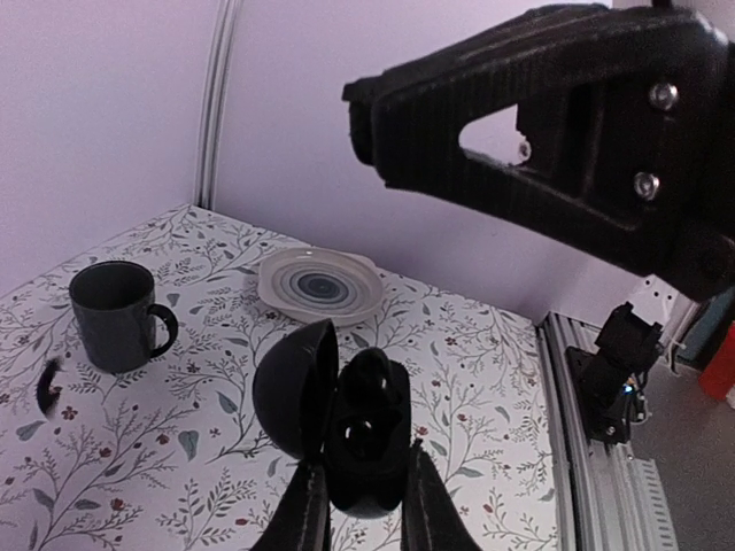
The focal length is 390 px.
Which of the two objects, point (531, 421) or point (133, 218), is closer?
point (531, 421)

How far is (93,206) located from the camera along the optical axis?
0.50 metres

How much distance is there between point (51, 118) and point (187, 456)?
1.448 feet

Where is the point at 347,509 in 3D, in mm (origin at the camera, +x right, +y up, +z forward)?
(-4, -56, 80)

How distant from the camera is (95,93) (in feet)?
1.38

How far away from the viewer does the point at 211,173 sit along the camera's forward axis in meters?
0.75

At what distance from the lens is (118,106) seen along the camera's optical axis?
47.4 centimetres

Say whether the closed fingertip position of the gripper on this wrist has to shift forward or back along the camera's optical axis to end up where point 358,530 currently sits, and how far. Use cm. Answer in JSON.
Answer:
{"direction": "forward", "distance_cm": 17.7}

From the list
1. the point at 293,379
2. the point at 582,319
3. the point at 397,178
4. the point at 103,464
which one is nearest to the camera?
the point at 397,178

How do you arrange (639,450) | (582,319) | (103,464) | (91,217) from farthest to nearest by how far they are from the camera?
(582,319) → (91,217) → (639,450) → (103,464)

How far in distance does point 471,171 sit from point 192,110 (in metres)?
0.73

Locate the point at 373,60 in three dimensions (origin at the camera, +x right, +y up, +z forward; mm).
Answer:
(16, 348, 584)

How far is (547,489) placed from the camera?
1.096 ft

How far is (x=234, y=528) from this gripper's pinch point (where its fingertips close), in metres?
0.23

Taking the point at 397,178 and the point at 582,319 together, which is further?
the point at 582,319

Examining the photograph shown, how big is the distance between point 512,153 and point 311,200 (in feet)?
1.22

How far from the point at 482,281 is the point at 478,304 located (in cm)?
6.2

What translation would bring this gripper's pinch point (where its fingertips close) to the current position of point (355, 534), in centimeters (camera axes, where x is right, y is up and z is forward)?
(-0.7, -16.1, 17.3)

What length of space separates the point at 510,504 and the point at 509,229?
458mm

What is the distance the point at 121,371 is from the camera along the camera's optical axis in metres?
0.34

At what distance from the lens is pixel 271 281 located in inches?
21.02

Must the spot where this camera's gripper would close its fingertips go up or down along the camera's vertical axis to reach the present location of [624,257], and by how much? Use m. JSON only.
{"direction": "up", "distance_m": 0.055}

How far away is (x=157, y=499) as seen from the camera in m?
0.25

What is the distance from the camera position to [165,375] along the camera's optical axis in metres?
0.36

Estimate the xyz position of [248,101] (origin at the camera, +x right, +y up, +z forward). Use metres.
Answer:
(-0.219, 0.321, 0.677)

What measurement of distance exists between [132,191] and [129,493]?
0.50 m

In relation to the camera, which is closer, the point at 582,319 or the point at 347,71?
the point at 347,71
